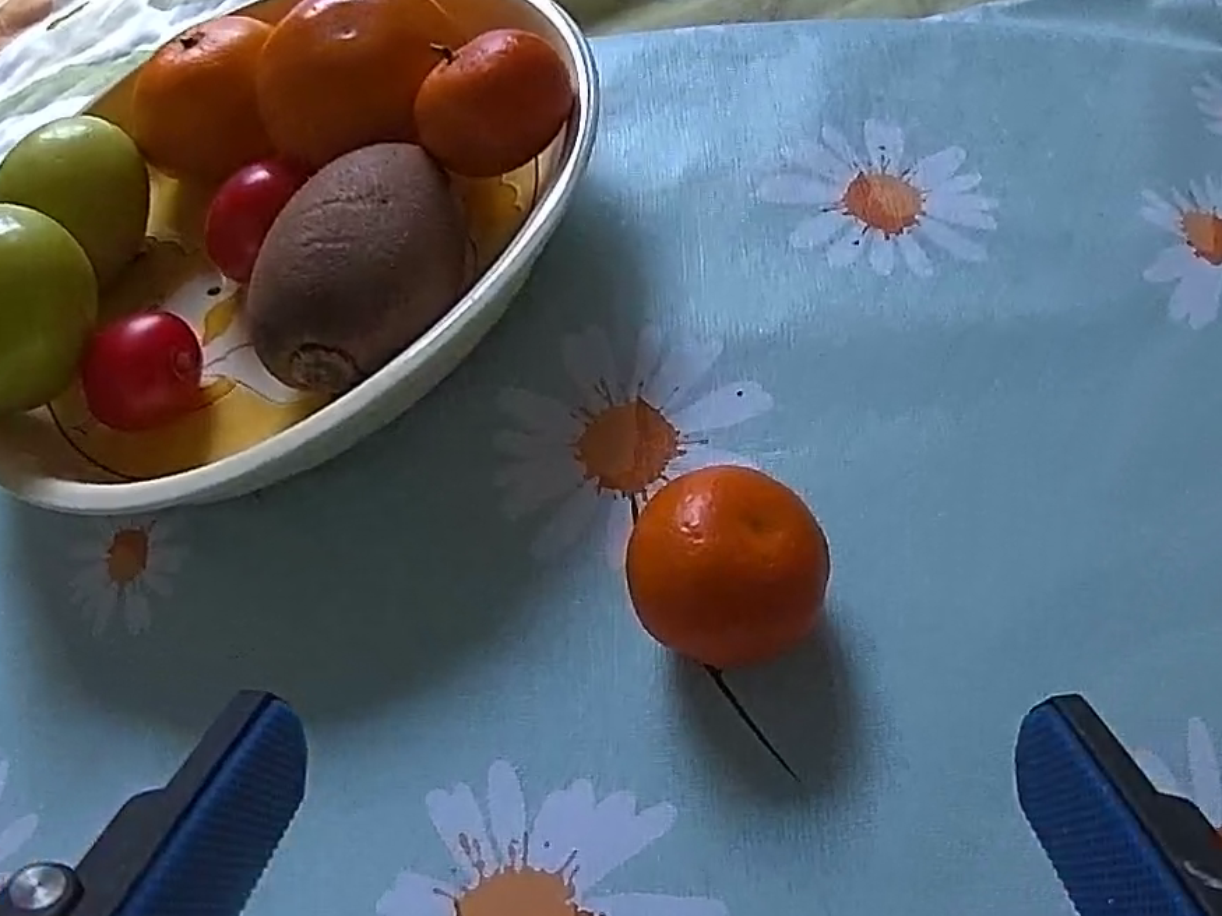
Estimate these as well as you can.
closest between the oval cream ceramic bowl near x=563, y=180 and the small round orange mandarin near x=726, y=564 = The small round orange mandarin.
the small round orange mandarin near x=726, y=564 grasp width = 3.6 cm.
